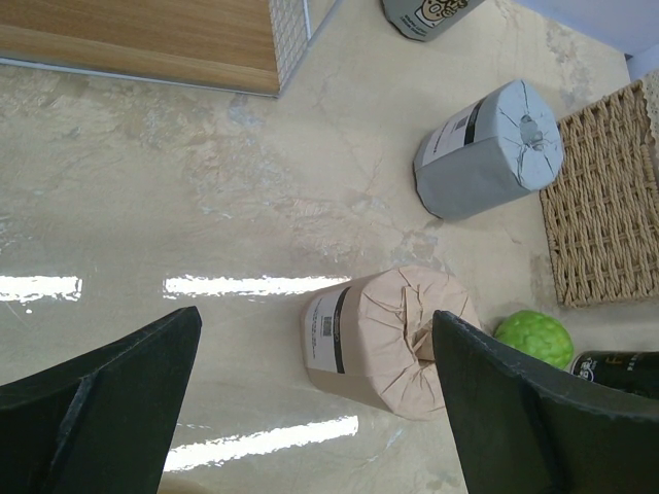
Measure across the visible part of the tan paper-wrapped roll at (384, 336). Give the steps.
True span: about 9.7 cm
Endpoints: (363, 402), (408, 266)
Span in the image = sqrt((408 - 363)^2 + (402 - 266)^2) = 143 px
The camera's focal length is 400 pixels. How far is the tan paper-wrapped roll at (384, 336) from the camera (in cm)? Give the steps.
Depth = focal length * true span / span in the image = 400 * 9.7 / 143 = 27.1 cm
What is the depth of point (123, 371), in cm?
9.3
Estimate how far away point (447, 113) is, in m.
0.496
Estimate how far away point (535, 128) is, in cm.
38.7
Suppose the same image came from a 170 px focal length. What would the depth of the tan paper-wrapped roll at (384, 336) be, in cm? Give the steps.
Depth = focal length * true span / span in the image = 170 * 9.7 / 143 = 11.5 cm
